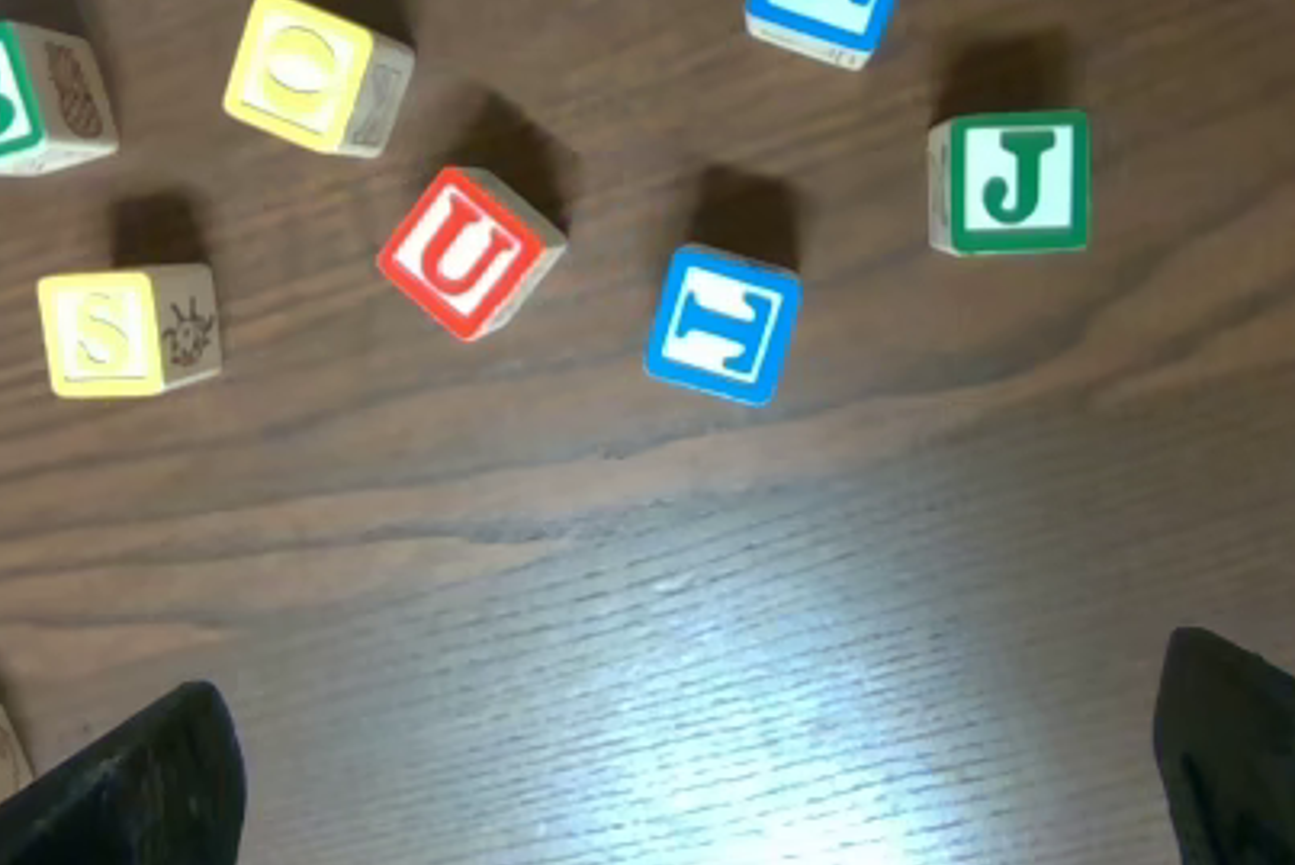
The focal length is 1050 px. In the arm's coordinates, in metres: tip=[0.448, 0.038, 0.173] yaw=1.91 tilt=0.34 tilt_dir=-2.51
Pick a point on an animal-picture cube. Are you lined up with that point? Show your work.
Animal-picture cube: at (8, 81)
Where the gripper would land: (737, 428)
Error right in the image ≈ -0.175 m
Error up in the image ≈ 0.085 m
Image right, in the arm's axes = (cos(yaw), sin(yaw)) = (cos(1.91), sin(1.91)) = (-0.333, 0.943)
Image up, in the arm's axes = (-sin(yaw), cos(yaw)) = (-0.943, -0.333)
Move = error right × image right + error up × image up = -0.175 × (-0.333, 0.943) + 0.085 × (-0.943, -0.333) = (-0.022, -0.193) m
Goal = tip + move = (0.448, 0.038) + (-0.022, -0.193) = (0.426, -0.155) m
Distance to move = √((-0.022)² + (-0.193)²) = 0.194 m
Lined up (within 0.02 m)? 0.194 ≥ 0.02, so no
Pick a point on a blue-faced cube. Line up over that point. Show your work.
Blue-faced cube: at (727, 294)
Where the gripper would land: (737, 428)
Error right in the image ≈ -0.002 m
Error up in the image ≈ 0.036 m
Image right, in the arm's axes = (cos(yaw), sin(yaw)) = (cos(1.91), sin(1.91)) = (-0.333, 0.943)
Image up, in the arm's axes = (-sin(yaw), cos(yaw)) = (-0.943, -0.333)
Move = error right × image right + error up × image up = -0.002 × (-0.333, 0.943) + 0.036 × (-0.943, -0.333) = (-0.033, -0.014) m
Goal = tip + move = (0.448, 0.038) + (-0.033, -0.014) = (0.415, 0.024) m
Distance to move = √((-0.033)² + (-0.014)²) = 0.036 m
Lined up before the move (within 0.02 m)? 0.036 ≥ 0.02, so no
